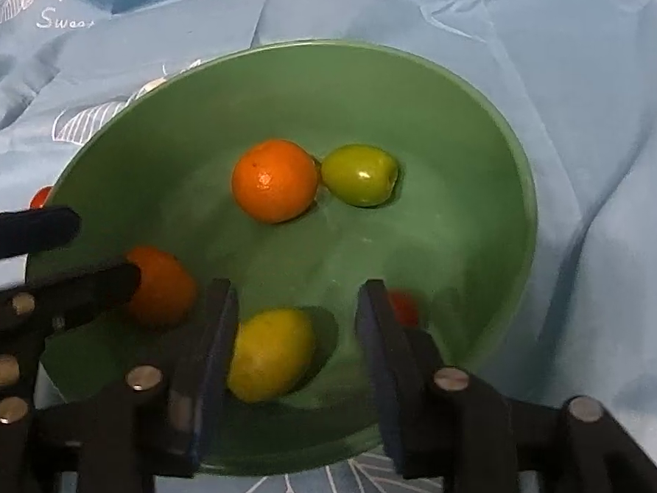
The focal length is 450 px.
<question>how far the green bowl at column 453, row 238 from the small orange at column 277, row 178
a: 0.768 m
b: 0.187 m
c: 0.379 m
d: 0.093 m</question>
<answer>d</answer>
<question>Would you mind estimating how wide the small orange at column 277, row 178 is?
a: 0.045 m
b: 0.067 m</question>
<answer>a</answer>
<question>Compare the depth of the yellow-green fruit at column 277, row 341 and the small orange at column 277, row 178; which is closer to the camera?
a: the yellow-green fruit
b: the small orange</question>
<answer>a</answer>
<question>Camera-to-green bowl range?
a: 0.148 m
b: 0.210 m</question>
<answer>b</answer>
